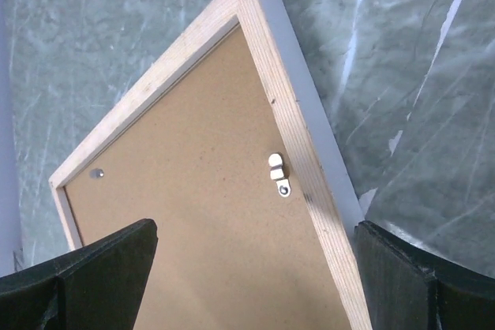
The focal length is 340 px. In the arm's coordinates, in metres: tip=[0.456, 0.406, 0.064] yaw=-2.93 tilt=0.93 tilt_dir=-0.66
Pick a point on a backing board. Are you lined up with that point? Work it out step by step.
Backing board: pixel (189, 224)
Spot straight below the gripper: (312, 205)
Error right in the picture ≈ -0.108 m
Error up in the picture ≈ -0.035 m
Picture right, in the arm's axes = (cos(yaw), sin(yaw)) = (cos(-2.93), sin(-2.93)) = (-0.978, -0.210)
Picture up, in the arm's axes = (-sin(yaw), cos(yaw)) = (0.210, -0.978)
Move = error right · picture right + error up · picture up = -0.108 · (-0.978, -0.210) + (-0.035) · (0.210, -0.978) = (0.098, 0.057) m
Goal = tip + move = (0.456, 0.406) + (0.098, 0.057) = (0.554, 0.463) m
Distance to move = √(0.098² + 0.057²) = 0.113 m
Lined up (within 0.02 m)? 0.113 ≥ 0.02, so no
